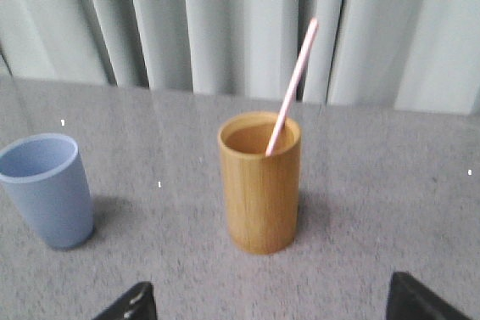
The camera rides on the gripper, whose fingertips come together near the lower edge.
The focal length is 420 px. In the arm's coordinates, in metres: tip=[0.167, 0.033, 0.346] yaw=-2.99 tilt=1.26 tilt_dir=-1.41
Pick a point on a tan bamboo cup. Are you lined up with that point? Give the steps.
Tan bamboo cup: at (260, 182)
Spot straight below the gripper: below the image
Offset right in the image ≈ -0.018 m
Offset up in the image ≈ 0.236 m
Image right, in the arm's axes = (cos(yaw), sin(yaw)) = (cos(-2.99), sin(-2.99)) = (-0.989, -0.151)
Image up, in the arm's axes = (-sin(yaw), cos(yaw)) = (0.151, -0.989)
Move = offset right × image right + offset up × image up = -0.018 × (-0.989, -0.151) + 0.236 × (0.151, -0.989) = (0.053, -0.231) m
New position = tip + move = (0.167, 0.033) + (0.053, -0.231) = (0.220, -0.198) m
Distance to move = √(0.053² + (-0.231)²) = 0.237 m
Lined up (within 0.02 m)? 0.237 ≥ 0.02, so no
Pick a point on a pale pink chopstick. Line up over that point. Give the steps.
Pale pink chopstick: at (314, 25)
Spot straight below the gripper: below the image
Offset right in the image ≈ 0.040 m
Offset up in the image ≈ 0.338 m
Image right, in the arm's axes = (cos(yaw), sin(yaw)) = (cos(-2.99), sin(-2.99)) = (-0.989, -0.151)
Image up, in the arm's axes = (-sin(yaw), cos(yaw)) = (0.151, -0.989)
Move = offset right × image right + offset up × image up = 0.040 × (-0.989, -0.151) + 0.338 × (0.151, -0.989) = (0.011, -0.340) m
New position = tip + move = (0.167, 0.033) + (0.011, -0.340) = (0.178, -0.307) m
Distance to move = √(0.011² + (-0.340)²) = 0.340 m
Lined up before the move (within 0.02 m)? 0.340 ≥ 0.02, so no
